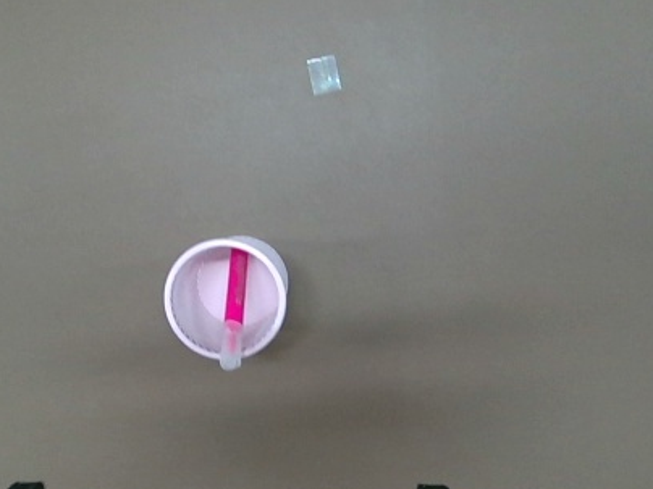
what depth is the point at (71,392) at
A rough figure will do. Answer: 55 cm.
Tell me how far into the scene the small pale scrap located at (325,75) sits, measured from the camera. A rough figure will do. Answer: 53 cm.
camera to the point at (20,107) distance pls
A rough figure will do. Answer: 53 cm.
